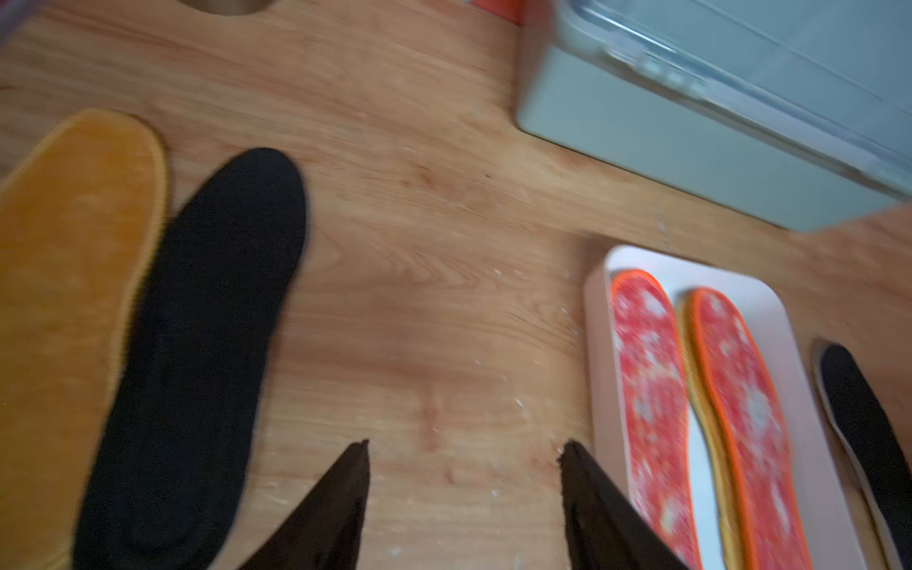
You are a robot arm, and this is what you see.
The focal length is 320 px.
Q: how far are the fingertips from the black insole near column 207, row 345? About 17.0 cm
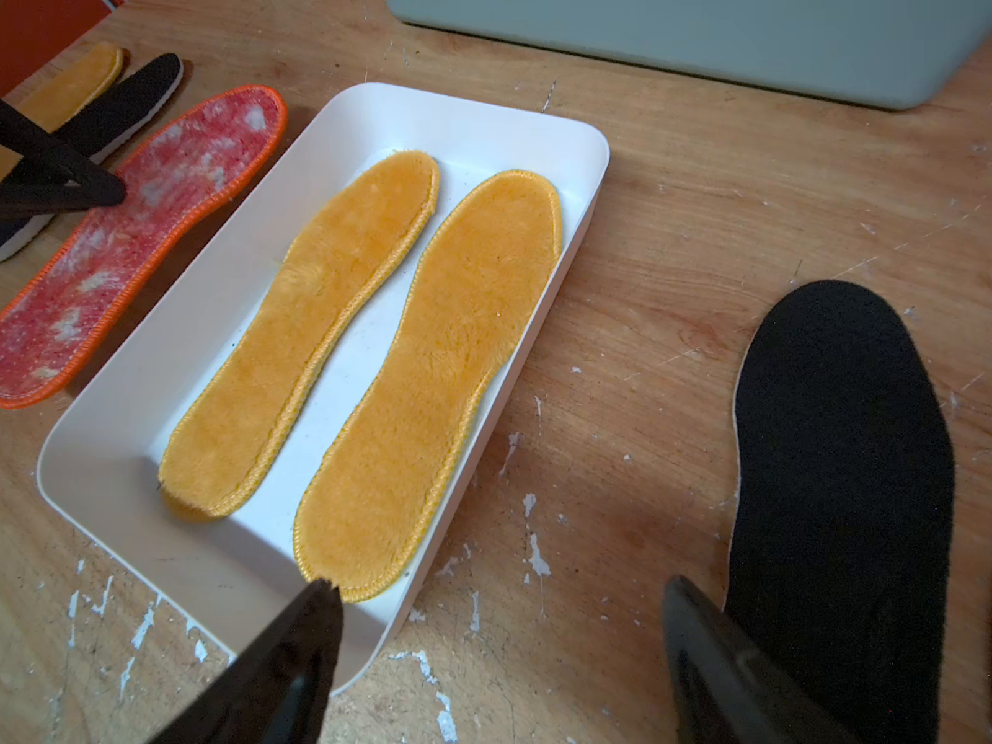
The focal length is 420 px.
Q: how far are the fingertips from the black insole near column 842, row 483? About 16.1 cm
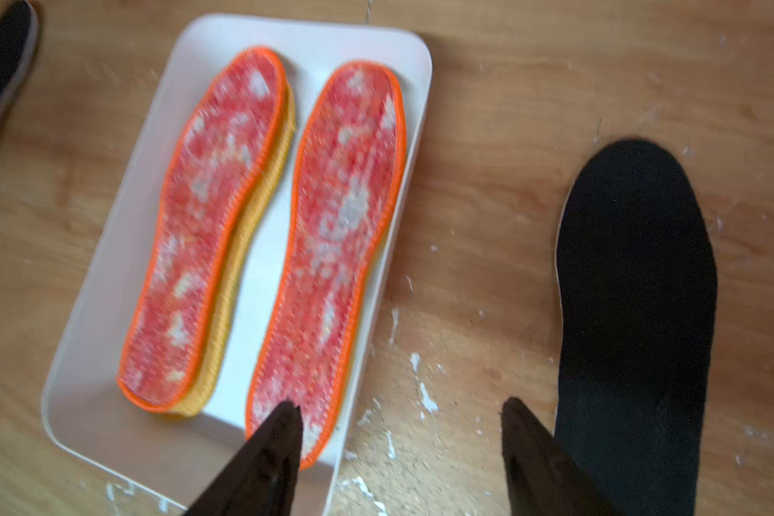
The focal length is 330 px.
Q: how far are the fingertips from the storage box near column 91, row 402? About 23.4 cm
